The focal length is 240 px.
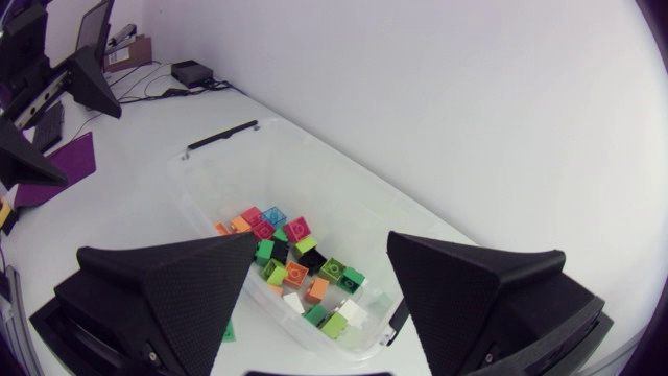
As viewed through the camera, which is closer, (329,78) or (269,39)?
(329,78)

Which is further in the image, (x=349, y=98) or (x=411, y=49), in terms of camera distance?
(x=349, y=98)

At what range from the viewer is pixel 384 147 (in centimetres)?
55.7

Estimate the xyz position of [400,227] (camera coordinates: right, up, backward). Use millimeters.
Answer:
(92, -62, -275)

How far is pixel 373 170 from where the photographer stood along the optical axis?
60.4cm

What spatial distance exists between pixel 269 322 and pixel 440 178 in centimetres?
44.8

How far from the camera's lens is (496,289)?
4.0cm

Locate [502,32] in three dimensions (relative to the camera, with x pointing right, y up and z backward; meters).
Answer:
(0.320, 0.258, -0.277)

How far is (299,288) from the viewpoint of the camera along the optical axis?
0.32 metres

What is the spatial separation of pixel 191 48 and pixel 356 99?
968mm

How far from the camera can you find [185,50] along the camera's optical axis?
99.4 centimetres

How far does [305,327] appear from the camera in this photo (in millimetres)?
139

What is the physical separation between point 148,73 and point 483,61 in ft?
4.33

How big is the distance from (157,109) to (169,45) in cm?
89.9

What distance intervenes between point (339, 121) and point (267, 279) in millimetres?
431

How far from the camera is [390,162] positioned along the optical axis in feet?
1.84

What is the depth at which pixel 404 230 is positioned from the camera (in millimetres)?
272

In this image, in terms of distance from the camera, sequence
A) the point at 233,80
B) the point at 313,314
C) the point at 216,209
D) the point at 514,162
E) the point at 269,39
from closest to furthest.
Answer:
the point at 313,314, the point at 216,209, the point at 514,162, the point at 269,39, the point at 233,80

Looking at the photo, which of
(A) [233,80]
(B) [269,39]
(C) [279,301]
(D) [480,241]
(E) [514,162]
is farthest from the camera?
(A) [233,80]

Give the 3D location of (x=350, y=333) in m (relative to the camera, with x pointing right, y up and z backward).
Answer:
(0.036, -0.218, -0.276)

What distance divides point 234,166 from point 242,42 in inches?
24.32

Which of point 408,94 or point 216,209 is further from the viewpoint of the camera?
point 408,94

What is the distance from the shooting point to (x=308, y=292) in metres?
0.30
